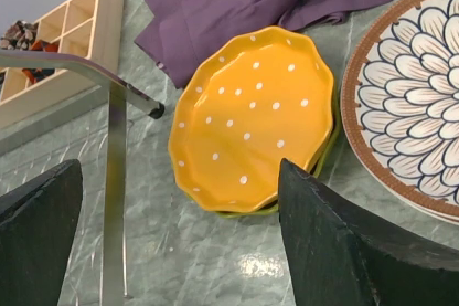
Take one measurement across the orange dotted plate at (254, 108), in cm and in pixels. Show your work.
Real size: about 19.1 cm
Edge pixels: (179, 186), (319, 56)
Size in the image = sqrt((319 - 179)^2 + (186 - 56)^2) = 191 px
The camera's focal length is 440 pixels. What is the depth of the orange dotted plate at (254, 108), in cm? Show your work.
Distance = focal length * real size / size in the image = 440 * 19.1 / 191 = 44.0 cm
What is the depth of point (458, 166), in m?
0.319
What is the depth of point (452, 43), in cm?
35.8
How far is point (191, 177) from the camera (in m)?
0.462
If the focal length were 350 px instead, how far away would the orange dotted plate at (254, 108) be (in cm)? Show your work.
Distance = focal length * real size / size in the image = 350 * 19.1 / 191 = 35.0 cm
